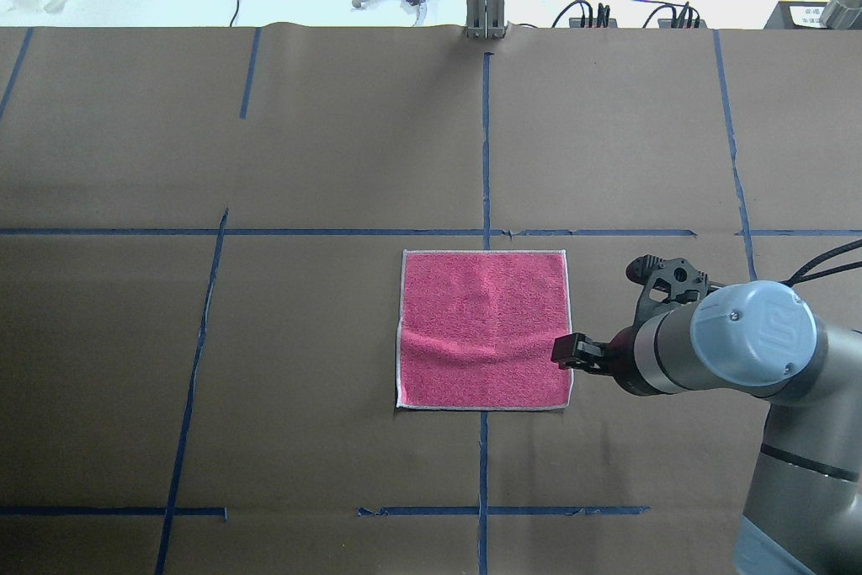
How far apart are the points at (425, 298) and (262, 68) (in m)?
0.508
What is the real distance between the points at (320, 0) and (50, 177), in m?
0.605
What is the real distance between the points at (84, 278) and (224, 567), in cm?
46.9
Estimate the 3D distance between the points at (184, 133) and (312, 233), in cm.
29.0
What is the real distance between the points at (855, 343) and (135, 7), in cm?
140.4
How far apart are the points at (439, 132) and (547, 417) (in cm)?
49.1
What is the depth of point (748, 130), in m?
0.973
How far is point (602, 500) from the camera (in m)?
0.762
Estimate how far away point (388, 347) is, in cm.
83.2
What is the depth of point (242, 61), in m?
1.013
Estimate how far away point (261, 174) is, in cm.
93.0
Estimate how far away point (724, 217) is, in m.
0.907
